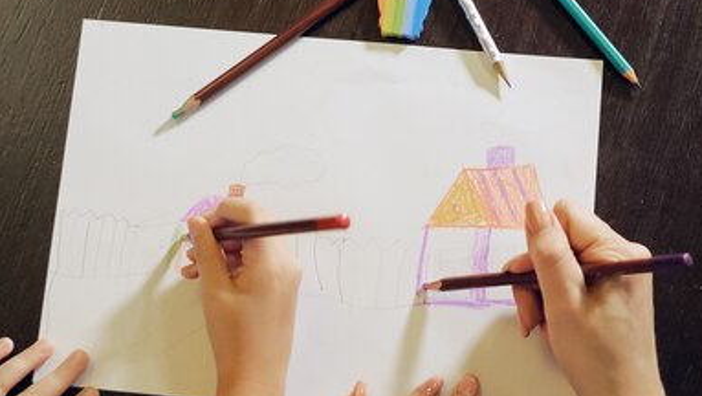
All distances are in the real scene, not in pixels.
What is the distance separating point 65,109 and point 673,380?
1.64 feet

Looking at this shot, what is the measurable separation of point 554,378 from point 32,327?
391 millimetres

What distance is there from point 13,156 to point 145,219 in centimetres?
12

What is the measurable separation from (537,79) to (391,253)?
0.58ft

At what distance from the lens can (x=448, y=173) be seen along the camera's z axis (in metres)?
0.66

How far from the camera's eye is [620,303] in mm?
601

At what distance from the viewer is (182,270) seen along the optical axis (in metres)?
0.63

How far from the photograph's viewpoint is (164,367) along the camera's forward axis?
2.07 ft

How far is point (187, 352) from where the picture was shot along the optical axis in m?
0.63

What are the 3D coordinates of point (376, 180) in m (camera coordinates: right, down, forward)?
(0.02, -0.01, 0.65)

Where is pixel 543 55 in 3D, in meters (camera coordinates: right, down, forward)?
(0.15, -0.11, 0.67)

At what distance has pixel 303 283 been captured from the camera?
0.65m

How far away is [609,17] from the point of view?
67cm

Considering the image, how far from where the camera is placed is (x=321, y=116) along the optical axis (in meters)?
0.66

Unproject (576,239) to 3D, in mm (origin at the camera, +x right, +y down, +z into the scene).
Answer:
(159, 29, 621)

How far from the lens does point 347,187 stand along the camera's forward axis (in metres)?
0.65

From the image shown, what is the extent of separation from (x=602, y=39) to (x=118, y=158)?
382mm
